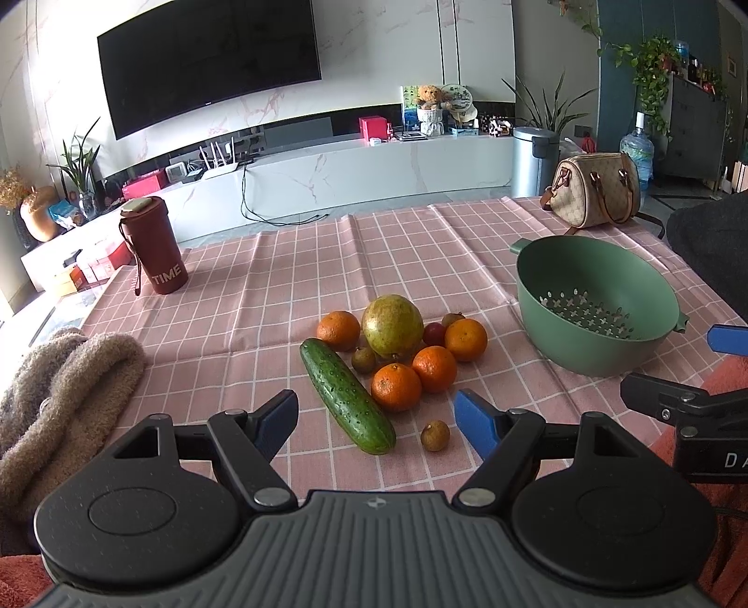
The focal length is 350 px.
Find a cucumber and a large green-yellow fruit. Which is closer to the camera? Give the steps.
Cucumber: at (345, 394), depth ~ 28.8 cm
Large green-yellow fruit: at (391, 324), depth ~ 32.6 cm
Comparison: 28.8 < 32.6
Closer: cucumber
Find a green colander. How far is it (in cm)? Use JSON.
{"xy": [596, 311], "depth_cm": 38.5}
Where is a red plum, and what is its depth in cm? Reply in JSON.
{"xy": [434, 333], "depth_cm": 35.5}
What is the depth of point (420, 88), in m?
1.627
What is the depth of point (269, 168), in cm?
157.0
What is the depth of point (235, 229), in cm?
168.5
